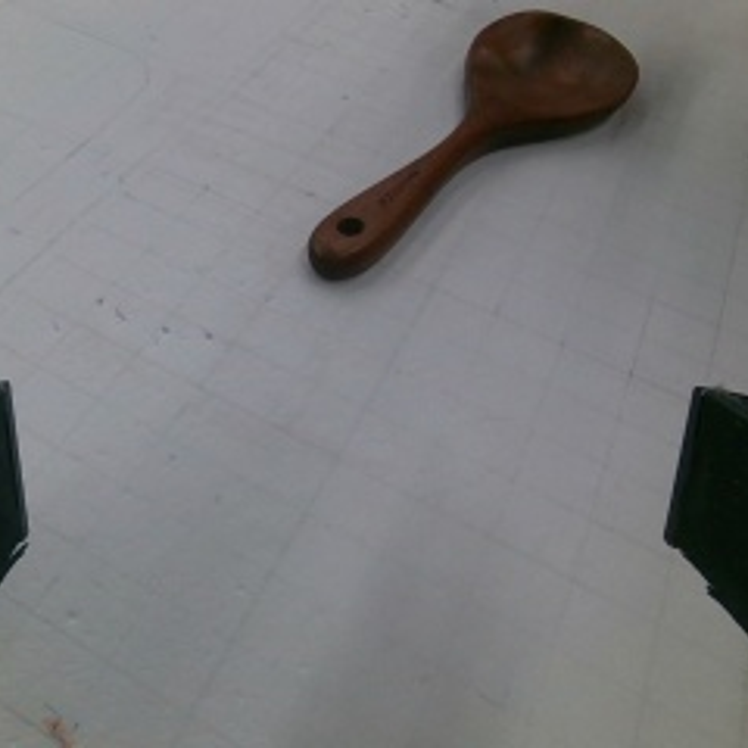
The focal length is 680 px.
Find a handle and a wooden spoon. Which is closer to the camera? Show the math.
Handle: at (353, 238), depth ≈ 23.4 cm
Wooden spoon: at (550, 70), depth ≈ 30.6 cm
Compare the depths: 23.4 < 30.6
Closer: handle
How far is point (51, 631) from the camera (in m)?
0.17
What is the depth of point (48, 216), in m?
0.25
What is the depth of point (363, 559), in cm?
18.2
